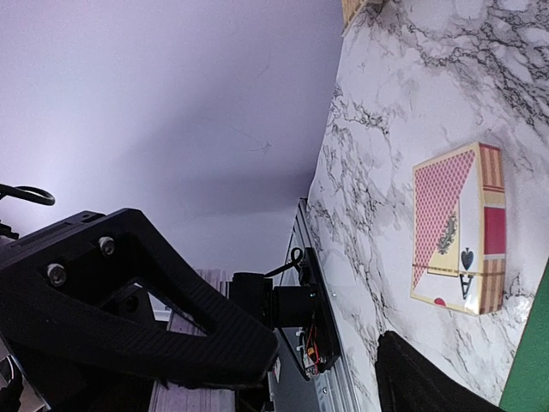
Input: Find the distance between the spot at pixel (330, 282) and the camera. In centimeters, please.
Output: ~38.2 centimeters
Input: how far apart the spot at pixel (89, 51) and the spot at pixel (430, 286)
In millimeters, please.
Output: ~528 millimeters
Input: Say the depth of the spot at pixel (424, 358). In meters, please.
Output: ~0.071 meters
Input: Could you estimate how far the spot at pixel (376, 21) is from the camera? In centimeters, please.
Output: ~27.1 centimeters
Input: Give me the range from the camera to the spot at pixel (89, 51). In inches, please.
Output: ~14.5 inches
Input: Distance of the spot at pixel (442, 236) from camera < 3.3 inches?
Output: No
